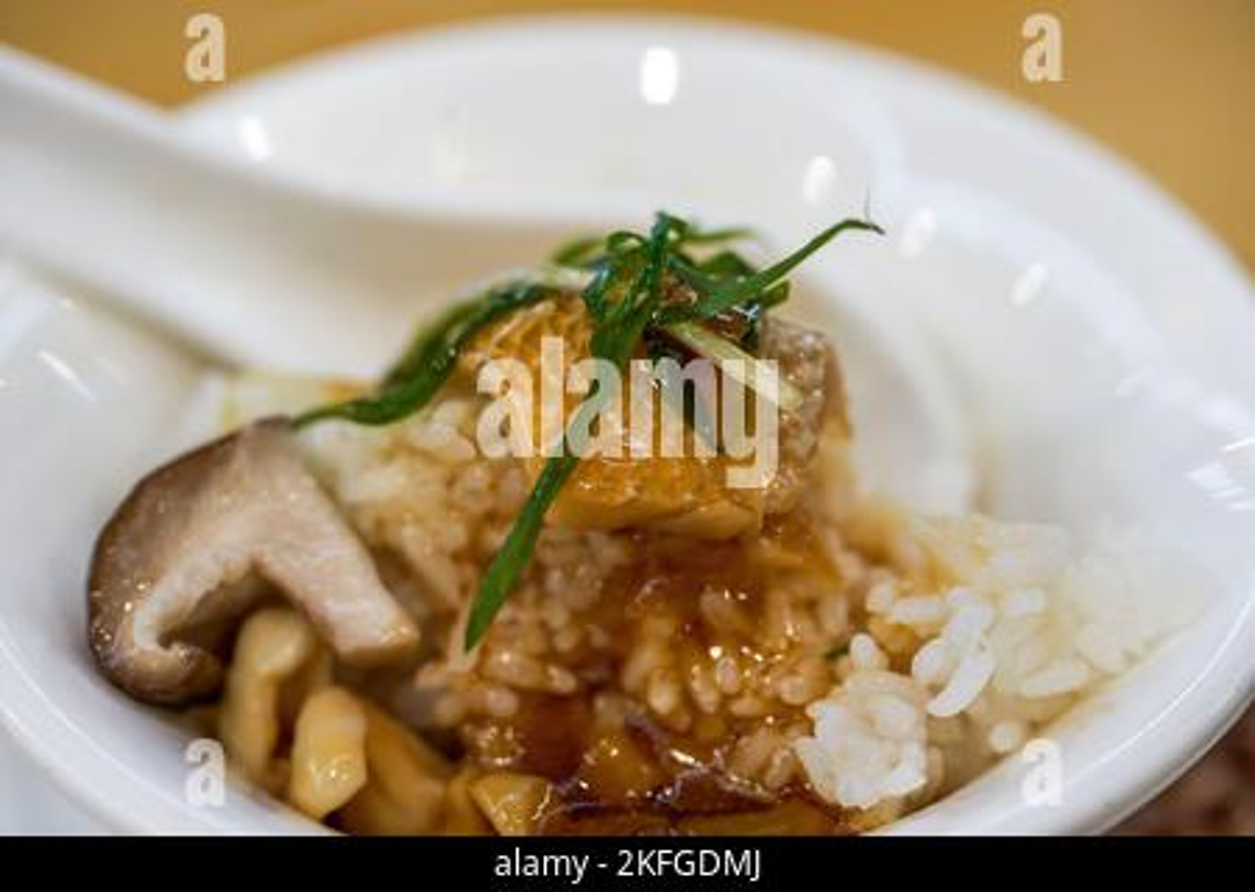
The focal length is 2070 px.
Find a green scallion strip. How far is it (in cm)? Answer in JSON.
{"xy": [592, 405], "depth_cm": 18.8}
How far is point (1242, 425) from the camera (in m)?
0.20
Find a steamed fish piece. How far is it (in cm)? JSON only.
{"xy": [653, 472], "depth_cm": 18.8}
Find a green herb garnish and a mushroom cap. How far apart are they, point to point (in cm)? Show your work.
Green herb garnish: at (623, 319), depth ≈ 19.1 cm
Mushroom cap: at (224, 564), depth ≈ 19.7 cm
Gap in the image plane ≈ 4.4 cm
Depth gap = 19.7 - 19.1 = 0.6 cm
Straight-line distance = sqrt(gap in the image plane^2 + depth gap^2) = sqrt(4.4^2 + 0.6^2) = 4.4 cm
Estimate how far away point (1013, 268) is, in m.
0.24
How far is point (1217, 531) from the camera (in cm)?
19.4
